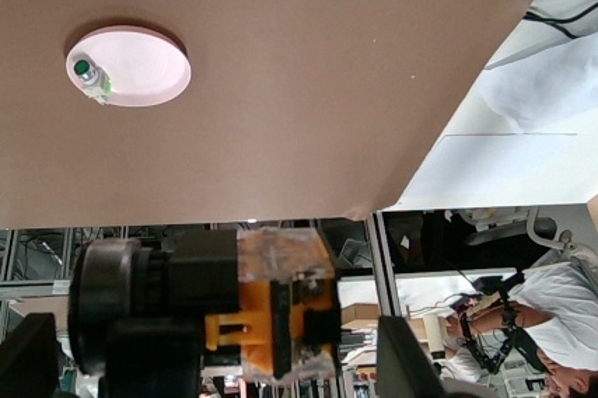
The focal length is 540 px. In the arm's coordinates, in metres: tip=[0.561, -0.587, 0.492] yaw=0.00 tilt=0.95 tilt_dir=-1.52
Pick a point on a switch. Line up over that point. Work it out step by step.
Switch: at (269, 324)
Where the gripper would land: above the image
Gap right in the image ~ 0.018 m
Gap up in the image ~ -0.034 m
Image right, in the arm's axes = (cos(yaw), sin(yaw)) = (cos(0.00), sin(0.00)) = (1.000, 0.000)
Image up, in the arm's axes = (-sin(yaw), cos(yaw)) = (0.000, 1.000)
Move = gap right * image right + gap up * image up = 0.018 * (1.000, 0.000) + (-0.034) * (0.000, 1.000) = (0.018, -0.034) m
Target = tip + move = (0.561, -0.587) + (0.018, -0.034) = (0.579, -0.621) m
Distance to move = sqrt(0.018**2 + (-0.034)**2) = 0.038 m
Already lined up (within 0.02 m)? 0.038 >= 0.02, so no
